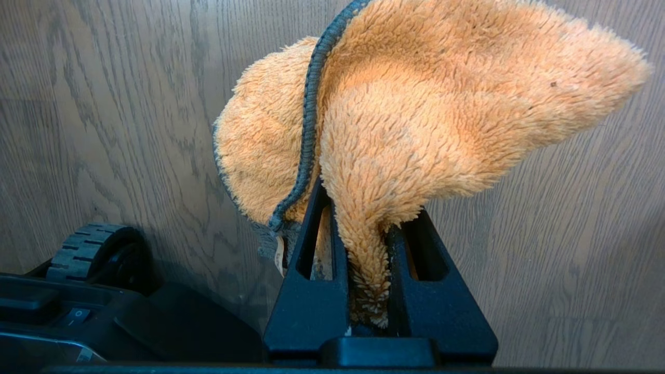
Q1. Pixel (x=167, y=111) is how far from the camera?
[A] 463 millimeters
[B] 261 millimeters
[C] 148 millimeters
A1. A

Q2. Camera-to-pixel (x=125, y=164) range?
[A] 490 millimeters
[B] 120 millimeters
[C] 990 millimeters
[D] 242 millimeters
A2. A

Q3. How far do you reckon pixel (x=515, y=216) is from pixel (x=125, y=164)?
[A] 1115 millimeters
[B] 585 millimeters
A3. B

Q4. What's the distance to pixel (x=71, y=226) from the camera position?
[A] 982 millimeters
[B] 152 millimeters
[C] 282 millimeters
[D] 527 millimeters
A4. D

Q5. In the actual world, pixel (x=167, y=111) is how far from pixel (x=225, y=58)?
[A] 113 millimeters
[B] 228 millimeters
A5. A

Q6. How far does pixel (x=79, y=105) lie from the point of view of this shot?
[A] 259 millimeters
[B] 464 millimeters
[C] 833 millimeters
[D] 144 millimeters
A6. B

